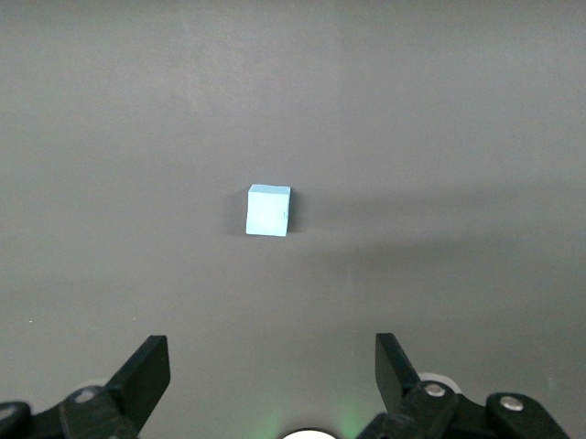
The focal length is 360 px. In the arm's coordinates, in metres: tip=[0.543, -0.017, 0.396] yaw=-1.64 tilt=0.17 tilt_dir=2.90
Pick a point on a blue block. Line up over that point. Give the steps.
Blue block: pixel (267, 219)
Where the gripper would land: (296, 197)
Gap right in the image ≈ -0.039 m
Gap up in the image ≈ -0.019 m
Image right, in the arm's axes = (cos(yaw), sin(yaw)) = (cos(-1.64), sin(-1.64)) = (-0.069, -0.998)
Image up, in the arm's axes = (-sin(yaw), cos(yaw)) = (0.998, -0.069)
Move = gap right · image right + gap up · image up = -0.039 · (-0.069, -0.998) + (-0.019) · (0.998, -0.069) = (-0.016, 0.040) m
Goal = tip + move = (0.543, -0.017) + (-0.016, 0.040) = (0.527, 0.023) m
Length of the move = √((-0.016)² + 0.040²) = 0.043 m
Lined up before moving (within 0.02 m)? 0.043 ≥ 0.02, so no
